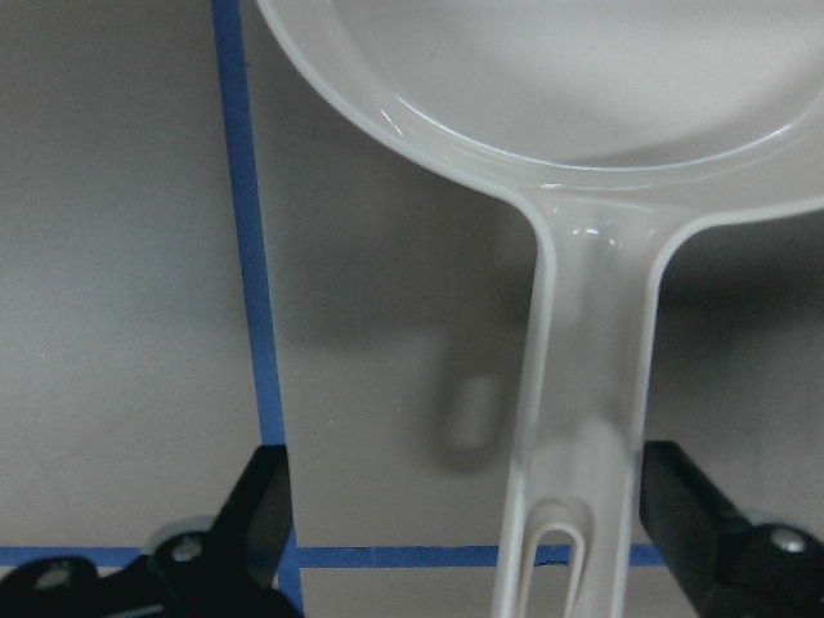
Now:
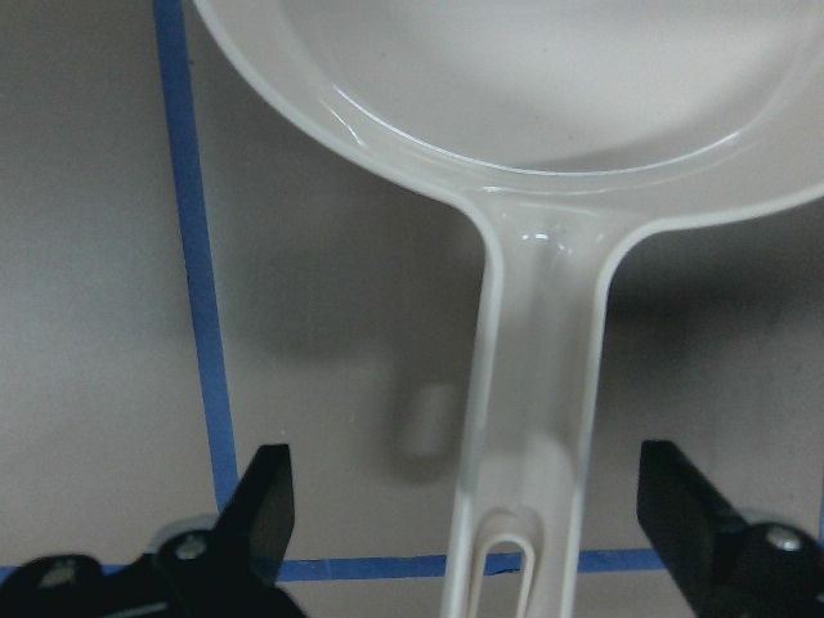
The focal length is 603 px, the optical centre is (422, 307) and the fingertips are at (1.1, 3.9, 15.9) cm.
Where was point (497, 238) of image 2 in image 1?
[549, 233]
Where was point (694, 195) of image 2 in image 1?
[744, 189]
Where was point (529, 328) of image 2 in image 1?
[581, 321]
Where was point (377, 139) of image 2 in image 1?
[428, 137]
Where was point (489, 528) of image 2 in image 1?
[540, 517]
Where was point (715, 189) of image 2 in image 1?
[765, 184]
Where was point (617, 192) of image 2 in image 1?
[667, 187]
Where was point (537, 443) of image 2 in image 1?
[588, 435]
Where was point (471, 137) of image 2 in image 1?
[519, 134]
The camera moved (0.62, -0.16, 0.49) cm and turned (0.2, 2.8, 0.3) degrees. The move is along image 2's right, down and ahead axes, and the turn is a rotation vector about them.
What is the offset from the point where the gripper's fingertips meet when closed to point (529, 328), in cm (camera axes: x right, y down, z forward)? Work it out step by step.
In image 1: (581, 321)
Lens distortion: small
With the camera's turn undone = (581, 321) rotated by (-0.2, -2.8, -0.3) degrees = (550, 322)
Parallax in x = 550 - 529 = 21 px
Pixels from centre = 550 - 422 = 128 px
Depth = (focal length · move right - pixels from centre · move ahead) / parallax = (603 · 0.62 - 128 · 0.49) / 21 = (373.86 - 62.72) / 21 = 311.14 / 21 = 14.8 cm
Right of the camera = (x - centre x) · depth / focal length = (529 - 422) · 14.8 / 603 = 2.6 cm
Down from the camera = (y - centre y) · depth / focal length = (328 - 307) · 14.8 / 603 = 0.5 cm
From the fingertips = (right, down, depth) - fingertips = (2.6, 0.5, 14.8) - (1.1, 3.9, 15.9) = (1.5, -3.4, -1.1) cm
If I closed now, would that point be between the fingertips? no
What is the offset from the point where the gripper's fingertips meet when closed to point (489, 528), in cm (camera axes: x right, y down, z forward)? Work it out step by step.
In image 1: (540, 517)
Lens distortion: small
With the camera's turn undone = (540, 517) rotated by (-0.2, -2.8, -0.3) degrees = (511, 517)
Parallax in x = 511 - 489 = 22 px
Pixels from centre = 511 - 422 = 89 px
Depth = (focal length · move right - pixels from centre · move ahead) / parallax = (603 · 0.62 - 89 · 0.49) / 22 = (373.86 - 43.61) / 22 = 330.25 / 22 = 15.0 cm
Right of the camera = (x - centre x) · depth / focal length = (489 - 422) · 15.0 / 603 = 1.7 cm
Down from the camera = (y - centre y) · depth / focal length = (528 - 307) · 15.0 / 603 = 5.5 cm
From the fingertips = (right, down, depth) - fingertips = (1.7, 5.5, 15.0) - (1.1, 3.9, 15.9) = (0.6, 1.6, -0.9) cm
If I closed now, would that point be between the fingertips? maybe
